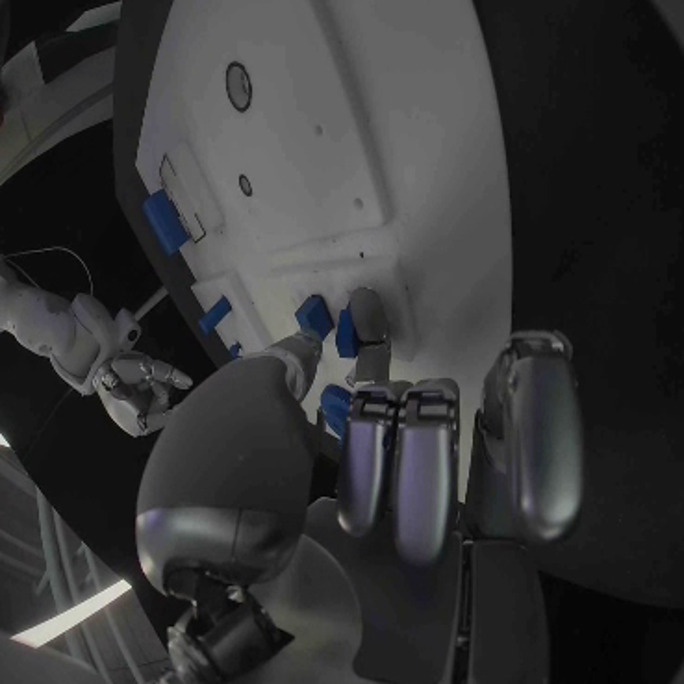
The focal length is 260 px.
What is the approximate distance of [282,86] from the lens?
86 millimetres

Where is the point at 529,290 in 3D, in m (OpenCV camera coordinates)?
(0.076, -0.018, 0.086)

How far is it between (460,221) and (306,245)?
92 millimetres

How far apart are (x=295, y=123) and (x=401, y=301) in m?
0.083

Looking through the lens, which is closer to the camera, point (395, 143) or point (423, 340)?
point (395, 143)

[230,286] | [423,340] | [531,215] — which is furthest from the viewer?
[230,286]

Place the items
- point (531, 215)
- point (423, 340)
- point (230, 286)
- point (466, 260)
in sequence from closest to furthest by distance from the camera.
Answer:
point (531, 215) → point (466, 260) → point (423, 340) → point (230, 286)

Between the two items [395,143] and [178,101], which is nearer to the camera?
[395,143]

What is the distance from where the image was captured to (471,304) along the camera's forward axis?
10.5 cm

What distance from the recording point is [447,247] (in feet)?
0.321

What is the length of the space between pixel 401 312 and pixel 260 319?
17.3cm

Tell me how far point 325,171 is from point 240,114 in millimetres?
60

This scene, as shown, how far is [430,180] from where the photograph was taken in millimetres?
86

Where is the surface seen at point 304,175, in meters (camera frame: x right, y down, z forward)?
(-0.017, -0.064, 0.109)

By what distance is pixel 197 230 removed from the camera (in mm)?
191

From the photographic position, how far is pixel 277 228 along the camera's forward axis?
14.4 cm

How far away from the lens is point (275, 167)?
117 mm

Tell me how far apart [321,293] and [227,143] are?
97 millimetres

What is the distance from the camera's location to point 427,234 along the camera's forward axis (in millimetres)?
101

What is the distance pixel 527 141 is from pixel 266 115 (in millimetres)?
110

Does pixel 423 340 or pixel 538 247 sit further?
pixel 423 340

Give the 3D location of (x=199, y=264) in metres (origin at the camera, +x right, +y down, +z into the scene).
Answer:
(-0.183, -0.083, 0.287)

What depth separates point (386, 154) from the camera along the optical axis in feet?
0.296
